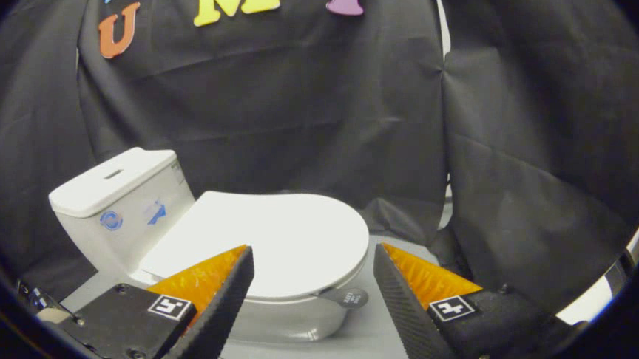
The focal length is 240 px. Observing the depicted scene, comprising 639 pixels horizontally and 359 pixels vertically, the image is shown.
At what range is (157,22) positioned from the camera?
705 millimetres

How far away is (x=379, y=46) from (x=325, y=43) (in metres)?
0.23

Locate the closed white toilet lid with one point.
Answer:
[276, 241]

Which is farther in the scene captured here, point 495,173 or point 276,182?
point 276,182

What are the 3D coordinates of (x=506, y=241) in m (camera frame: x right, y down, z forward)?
(0.533, 0.226, 0.499)

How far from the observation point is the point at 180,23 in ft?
2.40

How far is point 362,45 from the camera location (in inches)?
32.64

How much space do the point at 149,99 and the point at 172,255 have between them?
1031 millimetres

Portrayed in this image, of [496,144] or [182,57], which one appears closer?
[496,144]

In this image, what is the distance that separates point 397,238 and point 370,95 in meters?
0.77

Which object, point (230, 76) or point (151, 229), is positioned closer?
point (151, 229)

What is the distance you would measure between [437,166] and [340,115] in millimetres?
490

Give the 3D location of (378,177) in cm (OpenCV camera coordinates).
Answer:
(27.9, -0.7, 111.3)

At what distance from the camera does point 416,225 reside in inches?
41.87

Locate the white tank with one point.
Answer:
(124, 200)

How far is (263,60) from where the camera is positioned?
868 millimetres

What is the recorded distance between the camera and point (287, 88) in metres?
0.94

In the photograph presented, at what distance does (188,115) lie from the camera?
100.2cm

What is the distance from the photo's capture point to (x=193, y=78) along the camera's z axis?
2.954 ft
